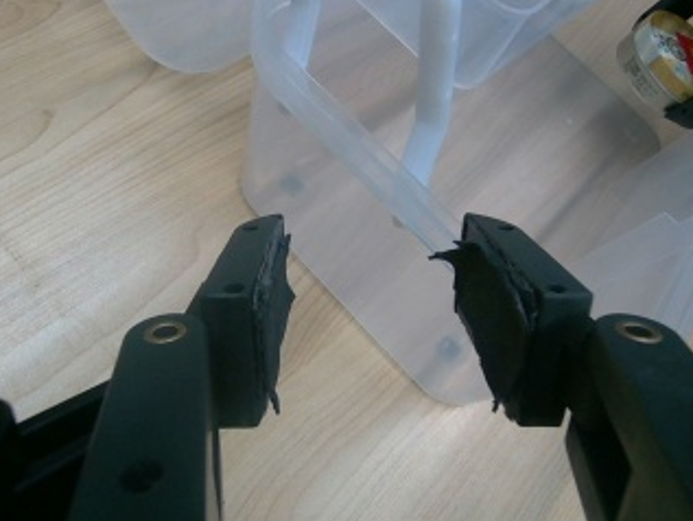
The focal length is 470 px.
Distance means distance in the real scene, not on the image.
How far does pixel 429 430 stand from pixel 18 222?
0.211m

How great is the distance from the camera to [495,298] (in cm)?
9.3

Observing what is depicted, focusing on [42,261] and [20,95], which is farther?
[20,95]

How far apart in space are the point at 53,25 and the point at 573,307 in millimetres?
299

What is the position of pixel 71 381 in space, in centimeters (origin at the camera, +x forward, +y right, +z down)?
(18.9, -11.2, 4.9)

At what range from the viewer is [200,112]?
26.0 centimetres

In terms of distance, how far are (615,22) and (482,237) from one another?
0.447 metres

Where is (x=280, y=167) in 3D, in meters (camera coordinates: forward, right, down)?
(0.207, -0.029, -0.041)

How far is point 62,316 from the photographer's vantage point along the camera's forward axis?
0.198 m

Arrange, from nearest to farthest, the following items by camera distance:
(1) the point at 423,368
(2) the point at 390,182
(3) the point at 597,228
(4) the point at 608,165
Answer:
(2) the point at 390,182
(1) the point at 423,368
(3) the point at 597,228
(4) the point at 608,165

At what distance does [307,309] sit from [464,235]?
0.413 ft

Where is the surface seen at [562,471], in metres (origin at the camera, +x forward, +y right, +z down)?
(0.238, 0.108, 0.106)

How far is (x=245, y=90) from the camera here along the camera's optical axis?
0.276 meters

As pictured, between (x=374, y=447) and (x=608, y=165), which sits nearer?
(x=374, y=447)

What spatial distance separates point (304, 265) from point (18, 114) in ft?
0.525

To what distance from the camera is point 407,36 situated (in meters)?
0.140

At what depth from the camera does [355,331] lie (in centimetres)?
23.4

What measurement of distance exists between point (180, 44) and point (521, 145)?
0.227 m

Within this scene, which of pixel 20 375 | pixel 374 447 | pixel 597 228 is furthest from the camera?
pixel 597 228

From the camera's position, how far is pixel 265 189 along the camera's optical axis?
225 mm

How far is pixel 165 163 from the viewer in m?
0.241

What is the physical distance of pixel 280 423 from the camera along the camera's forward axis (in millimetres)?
206

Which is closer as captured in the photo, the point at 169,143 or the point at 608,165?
the point at 169,143
